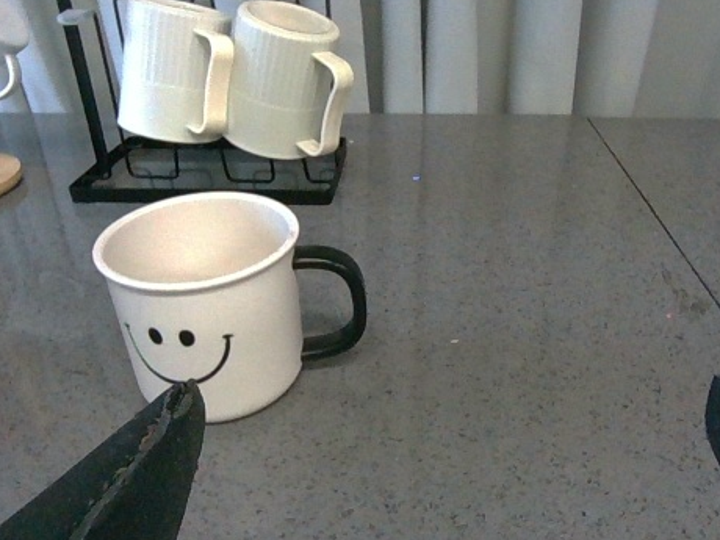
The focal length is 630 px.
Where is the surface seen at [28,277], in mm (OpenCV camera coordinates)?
(-230, 5, 441)

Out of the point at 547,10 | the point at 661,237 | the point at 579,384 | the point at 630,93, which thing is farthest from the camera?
the point at 630,93

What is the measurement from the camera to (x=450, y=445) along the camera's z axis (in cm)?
29.7

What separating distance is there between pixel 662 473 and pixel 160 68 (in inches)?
16.39

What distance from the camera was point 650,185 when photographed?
54.9 centimetres

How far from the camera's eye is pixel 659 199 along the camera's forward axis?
52.3cm

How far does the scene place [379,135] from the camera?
68.4 centimetres

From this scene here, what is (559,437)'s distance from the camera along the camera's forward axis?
0.298 meters

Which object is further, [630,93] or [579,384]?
[630,93]

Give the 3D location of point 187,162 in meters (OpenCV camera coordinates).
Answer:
(-0.167, -0.105, 0.608)

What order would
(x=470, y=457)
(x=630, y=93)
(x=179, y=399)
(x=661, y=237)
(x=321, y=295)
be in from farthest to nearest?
(x=630, y=93)
(x=661, y=237)
(x=321, y=295)
(x=470, y=457)
(x=179, y=399)

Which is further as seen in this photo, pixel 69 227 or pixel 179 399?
pixel 69 227

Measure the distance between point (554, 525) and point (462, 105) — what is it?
22.66 inches

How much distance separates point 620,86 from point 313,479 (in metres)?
0.634

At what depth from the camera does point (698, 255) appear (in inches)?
17.36

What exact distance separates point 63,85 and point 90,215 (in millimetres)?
331

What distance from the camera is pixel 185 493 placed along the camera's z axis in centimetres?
9.5

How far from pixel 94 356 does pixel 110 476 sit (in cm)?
30.9

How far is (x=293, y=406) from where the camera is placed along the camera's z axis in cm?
32.4

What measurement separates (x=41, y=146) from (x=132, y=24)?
27.9cm

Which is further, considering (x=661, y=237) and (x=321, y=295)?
(x=661, y=237)

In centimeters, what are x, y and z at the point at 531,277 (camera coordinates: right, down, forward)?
(11.7, 0.5, 42.2)

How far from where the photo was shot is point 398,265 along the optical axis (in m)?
0.442
